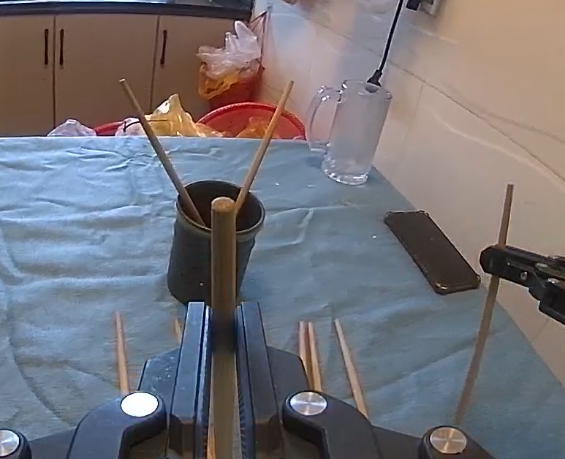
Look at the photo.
The pale chopstick at pixel <222, 297> — depth?
0.116 m
Is the dark holder cup at pixel <191, 256> in excess of 0.79 m from the lens?
No
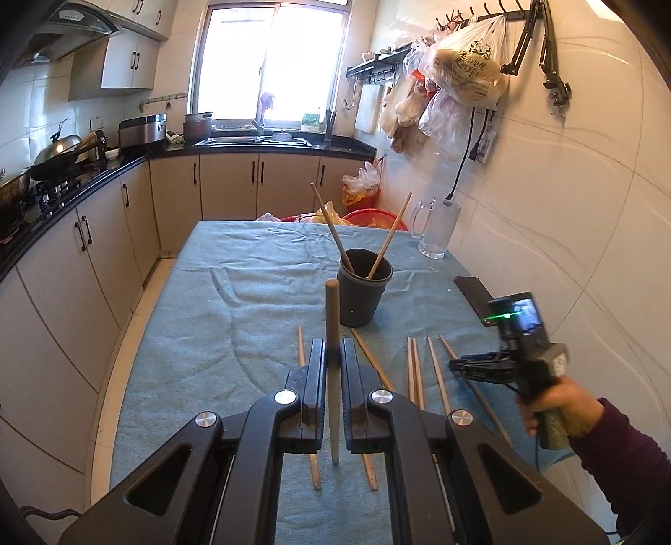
The teal cloth at pixel <252, 294> — depth?
0.432 m
Is pixel <233, 236> in excess of 1.2 m from the lens?
No
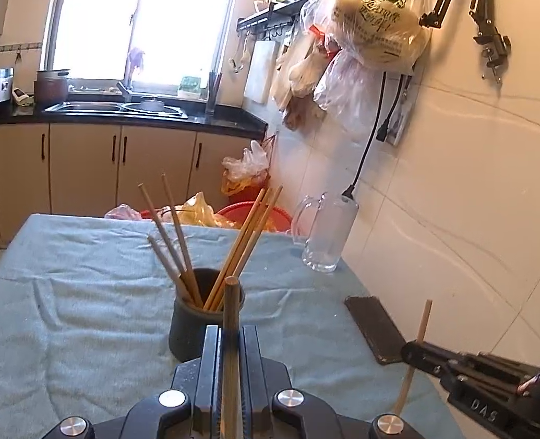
The wall at pixel <486, 130> — depth?
0.505 m
Is pixel <206, 368> in excess of 0.04 m from the lens?
Yes
